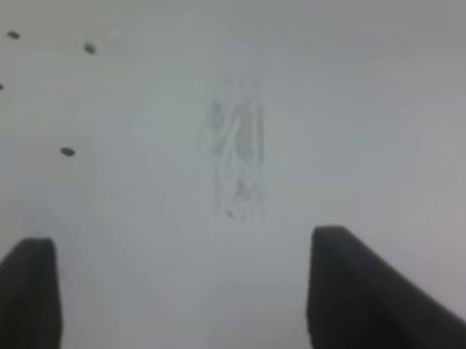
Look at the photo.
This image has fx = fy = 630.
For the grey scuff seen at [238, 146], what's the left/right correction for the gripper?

6.9 cm to the right.

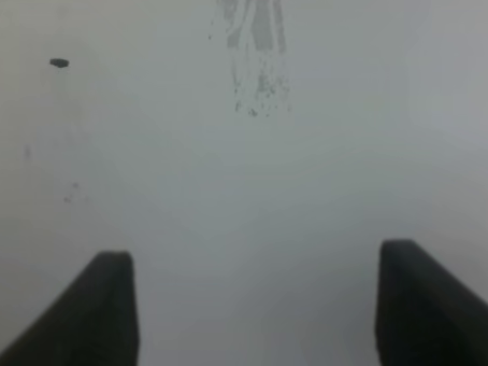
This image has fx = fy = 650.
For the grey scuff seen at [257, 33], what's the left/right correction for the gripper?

2.2 cm to the right.

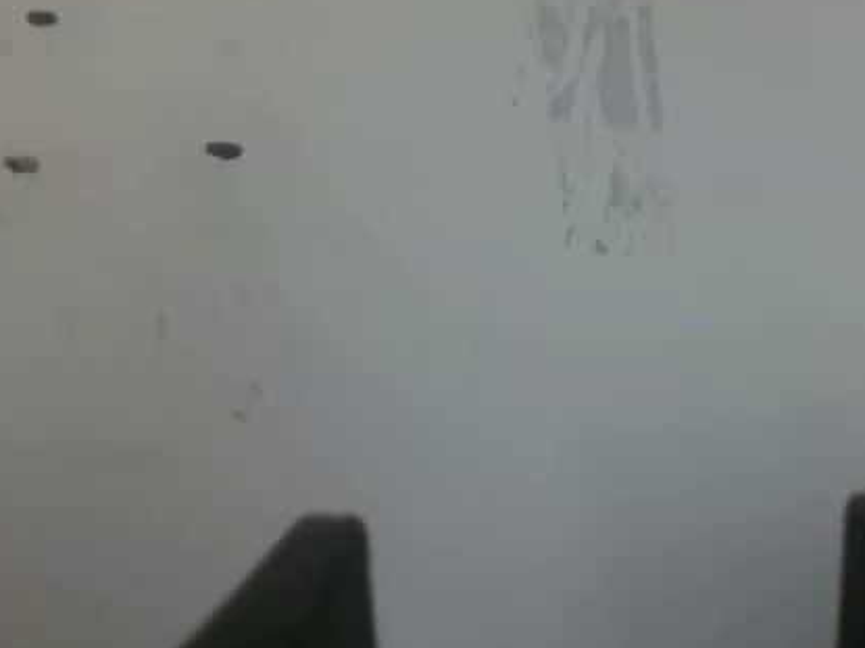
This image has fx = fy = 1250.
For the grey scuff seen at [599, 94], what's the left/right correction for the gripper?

1.9 cm to the right.

